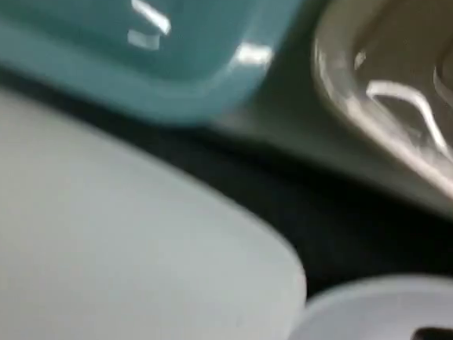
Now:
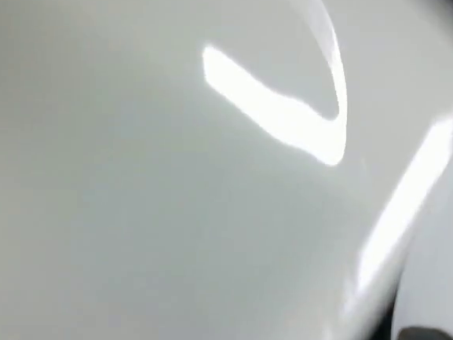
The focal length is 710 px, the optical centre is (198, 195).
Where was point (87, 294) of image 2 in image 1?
out of view
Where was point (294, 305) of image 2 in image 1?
out of view
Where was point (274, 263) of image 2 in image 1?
out of view
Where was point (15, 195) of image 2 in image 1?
out of view
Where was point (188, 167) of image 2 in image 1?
out of view
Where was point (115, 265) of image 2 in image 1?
out of view
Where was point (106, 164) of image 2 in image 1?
out of view
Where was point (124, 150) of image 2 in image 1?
out of view
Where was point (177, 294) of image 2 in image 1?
out of view
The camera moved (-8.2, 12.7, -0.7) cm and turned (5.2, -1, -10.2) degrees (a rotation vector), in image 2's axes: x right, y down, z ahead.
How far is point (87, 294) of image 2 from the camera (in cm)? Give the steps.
Same point in image 1: out of view, so can't triangulate
Depth by eye ≈ 31.8 cm
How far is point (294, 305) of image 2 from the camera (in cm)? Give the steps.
Same point in image 1: out of view, so can't triangulate
Depth by eye ≈ 32.6 cm
